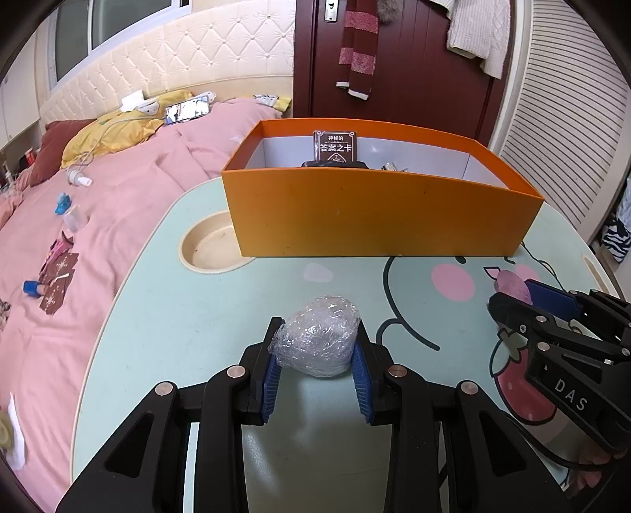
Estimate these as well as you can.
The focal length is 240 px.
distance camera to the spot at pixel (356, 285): 15.5 cm
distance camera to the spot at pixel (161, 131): 56.0 cm
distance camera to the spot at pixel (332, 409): 10.0 cm
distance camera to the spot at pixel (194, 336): 12.6 cm
